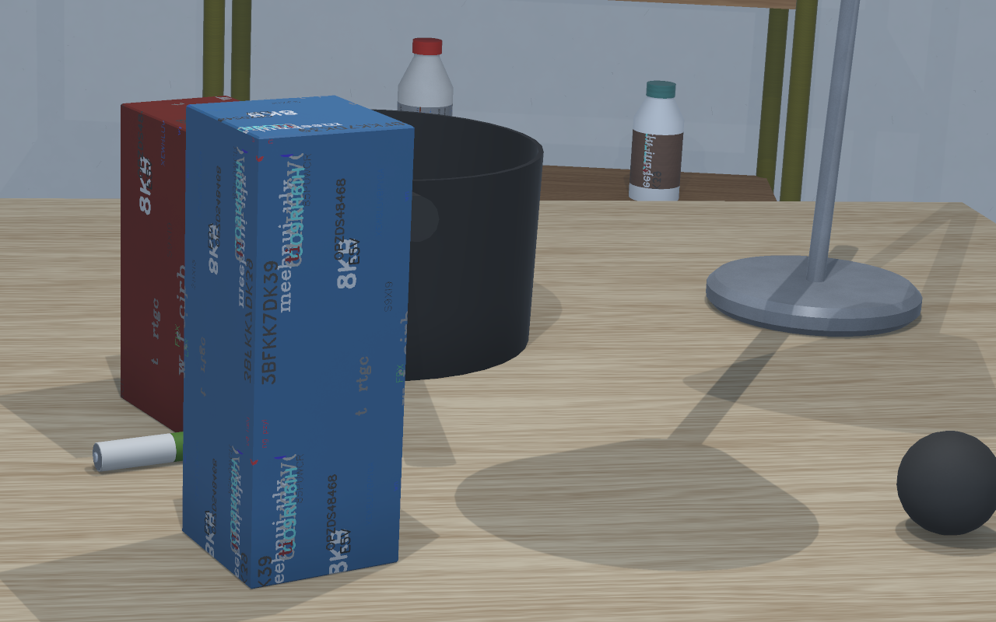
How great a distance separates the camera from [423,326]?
1251 millimetres

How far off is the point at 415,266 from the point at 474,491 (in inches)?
7.28

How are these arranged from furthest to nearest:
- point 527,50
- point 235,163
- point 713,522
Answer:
point 527,50
point 713,522
point 235,163

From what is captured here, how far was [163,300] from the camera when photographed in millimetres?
1147

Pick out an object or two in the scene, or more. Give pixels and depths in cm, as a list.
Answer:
- box (295,334): 94.6 cm

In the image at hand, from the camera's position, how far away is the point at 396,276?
3.164 feet

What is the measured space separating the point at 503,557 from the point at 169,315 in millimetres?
239

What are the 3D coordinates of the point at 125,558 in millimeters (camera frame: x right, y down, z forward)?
(-164, 109, 994)

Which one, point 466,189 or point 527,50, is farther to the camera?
point 527,50

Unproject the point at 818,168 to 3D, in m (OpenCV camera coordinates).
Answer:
(0.541, -0.241, 3.814)

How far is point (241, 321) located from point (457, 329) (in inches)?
12.87

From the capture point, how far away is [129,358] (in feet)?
3.902

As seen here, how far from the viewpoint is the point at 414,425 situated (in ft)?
3.887

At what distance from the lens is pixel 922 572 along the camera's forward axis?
1022 mm

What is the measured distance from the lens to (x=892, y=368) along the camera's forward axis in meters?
1.323

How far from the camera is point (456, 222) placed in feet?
4.070

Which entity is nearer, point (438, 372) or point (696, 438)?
point (696, 438)

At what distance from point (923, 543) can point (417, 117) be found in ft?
1.593
